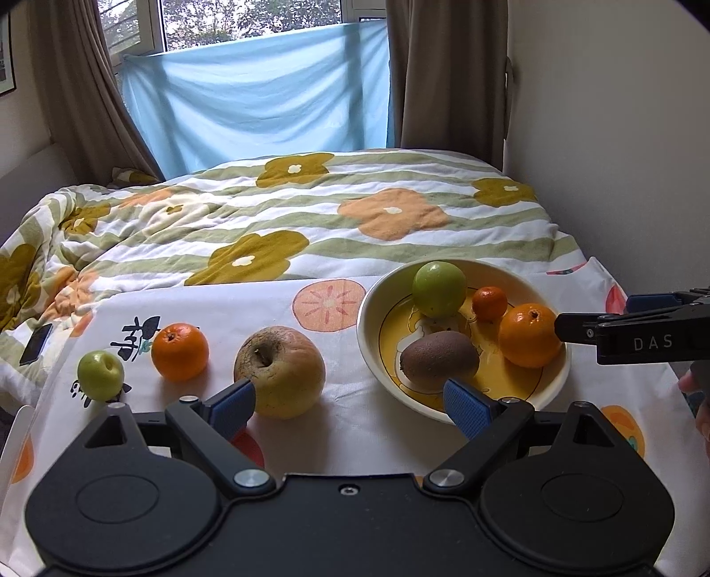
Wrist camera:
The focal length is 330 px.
[request] The spot at (x=176, y=302) is how far from the camera?
[reply] It's roughly 37.6 cm from the lens.
[request] Can you tell me whether the spot at (x=585, y=187) or the spot at (x=117, y=334) is closer to the camera?
[reply] The spot at (x=117, y=334) is closest.
[request] Please compare the spot at (x=195, y=97) and the spot at (x=510, y=326) and say which is nearer to the camera.
[reply] Should be the spot at (x=510, y=326).
[request] Report the depth value at the spot at (x=284, y=59).
[reply] Close to 115.9 cm.
